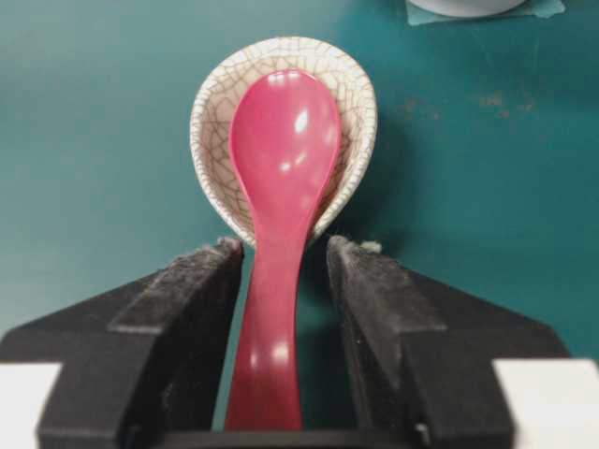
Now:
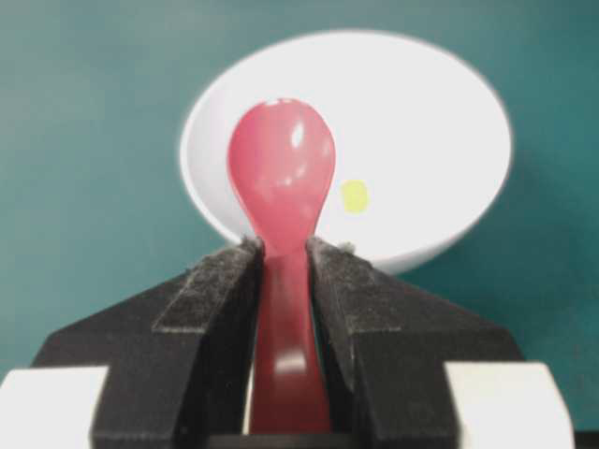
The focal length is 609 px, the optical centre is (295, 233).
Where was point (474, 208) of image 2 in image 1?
out of view
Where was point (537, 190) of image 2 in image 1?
out of view
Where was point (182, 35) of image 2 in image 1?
out of view
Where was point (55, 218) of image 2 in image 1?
out of view
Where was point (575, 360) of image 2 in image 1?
out of view
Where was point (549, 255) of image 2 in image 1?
out of view
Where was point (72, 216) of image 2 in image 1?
out of view
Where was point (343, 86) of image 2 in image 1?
out of view
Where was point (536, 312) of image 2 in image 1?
out of view
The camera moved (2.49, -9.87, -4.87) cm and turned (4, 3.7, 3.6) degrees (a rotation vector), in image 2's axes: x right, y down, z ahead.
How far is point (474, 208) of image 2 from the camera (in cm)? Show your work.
In image 1: out of view, so can't triangulate
Depth ≈ 26.3 cm
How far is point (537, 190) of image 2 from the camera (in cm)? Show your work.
In image 1: out of view, so can't triangulate
Depth ≈ 34.3 cm
